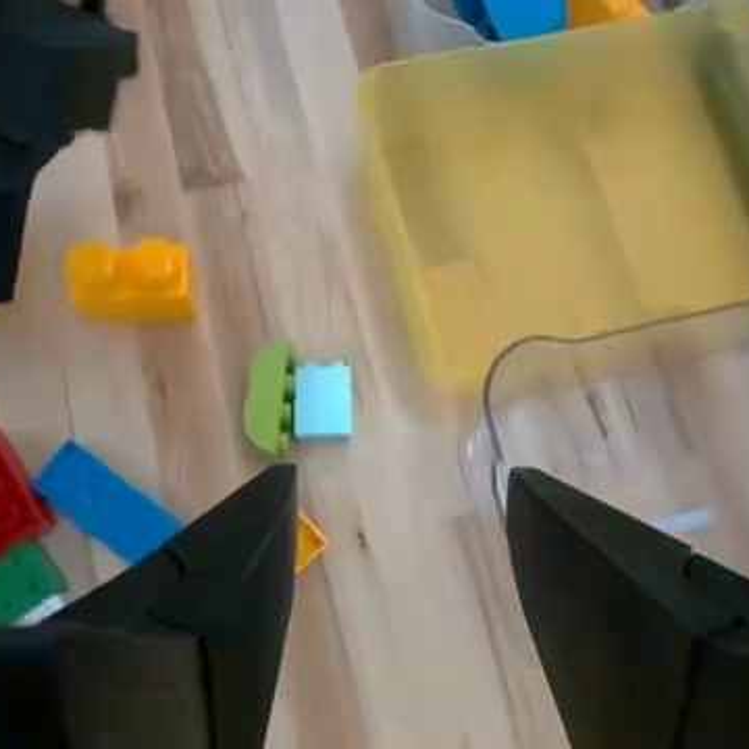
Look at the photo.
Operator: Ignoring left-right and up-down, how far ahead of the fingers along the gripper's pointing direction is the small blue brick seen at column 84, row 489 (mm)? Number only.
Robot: 224
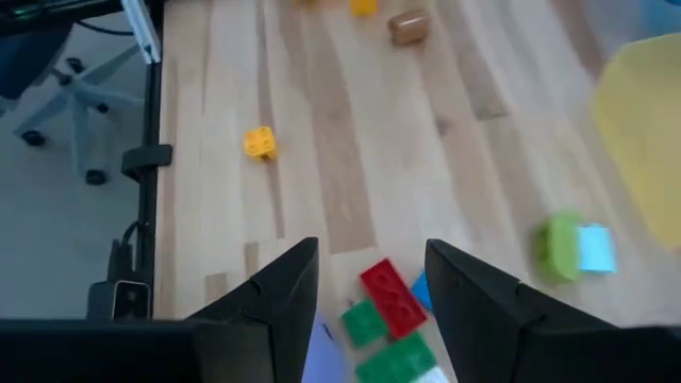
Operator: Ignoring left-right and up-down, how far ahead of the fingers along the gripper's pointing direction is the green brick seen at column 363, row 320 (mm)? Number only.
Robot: 147
